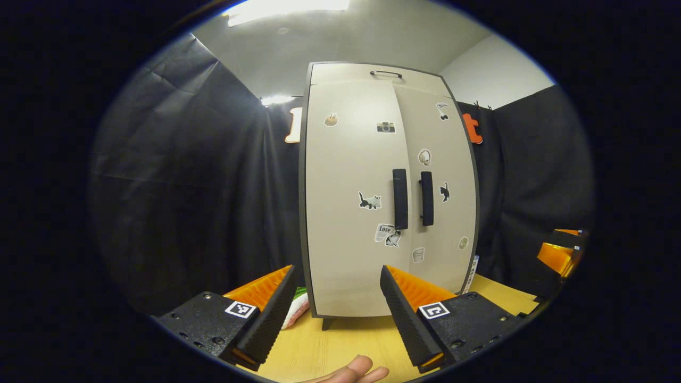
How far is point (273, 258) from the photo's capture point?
0.94m

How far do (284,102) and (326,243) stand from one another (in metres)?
1.14

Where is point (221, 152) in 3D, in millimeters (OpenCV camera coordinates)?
(-508, -197, 576)

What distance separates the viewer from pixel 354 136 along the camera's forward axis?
0.36 m

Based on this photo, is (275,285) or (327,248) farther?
(327,248)

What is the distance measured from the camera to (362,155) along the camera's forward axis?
352mm

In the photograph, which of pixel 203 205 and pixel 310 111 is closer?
pixel 310 111

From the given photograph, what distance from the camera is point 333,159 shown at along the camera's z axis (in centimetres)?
36.0

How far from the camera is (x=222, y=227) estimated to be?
0.60 metres

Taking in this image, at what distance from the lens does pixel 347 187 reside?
35.0cm

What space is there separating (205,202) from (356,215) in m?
0.56

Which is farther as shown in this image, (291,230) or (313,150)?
(291,230)

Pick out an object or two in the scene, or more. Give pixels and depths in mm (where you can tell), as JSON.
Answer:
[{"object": "shoe cabinet", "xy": [388, 197], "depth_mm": 336}, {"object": "pale wood counter", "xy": [340, 346]}]

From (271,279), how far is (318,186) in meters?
0.27

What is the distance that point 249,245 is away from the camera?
2.551 feet

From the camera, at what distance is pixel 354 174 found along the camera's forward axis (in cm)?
35.0

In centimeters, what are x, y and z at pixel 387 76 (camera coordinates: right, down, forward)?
(16.6, -46.6, 45.0)

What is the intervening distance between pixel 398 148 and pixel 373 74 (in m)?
0.38
